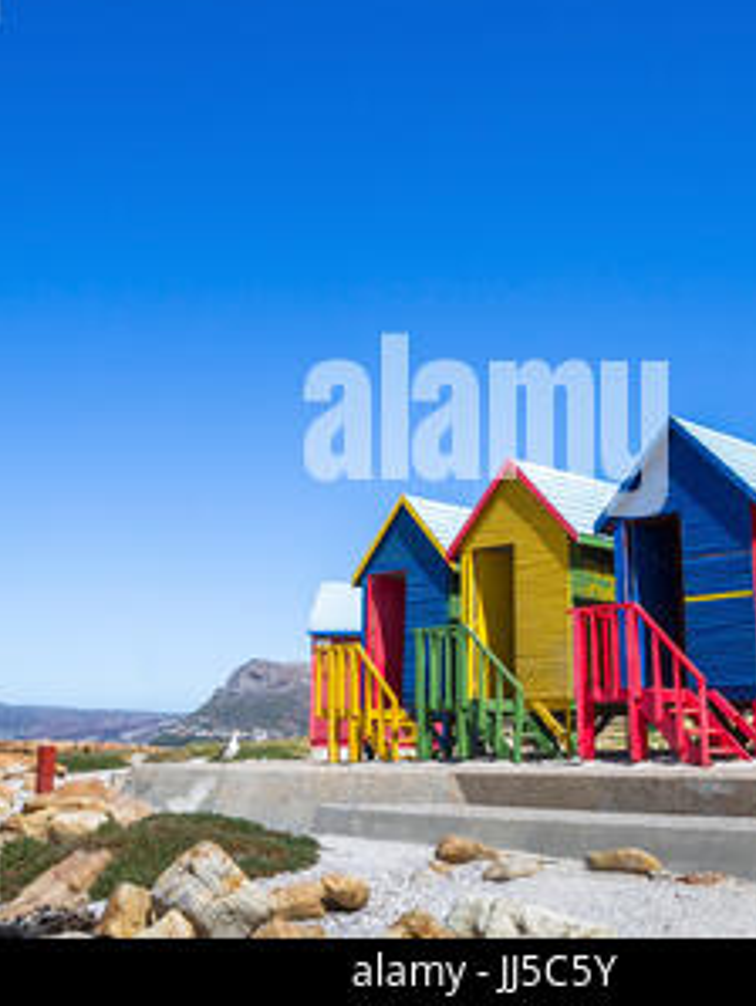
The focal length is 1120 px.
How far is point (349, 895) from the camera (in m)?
8.336
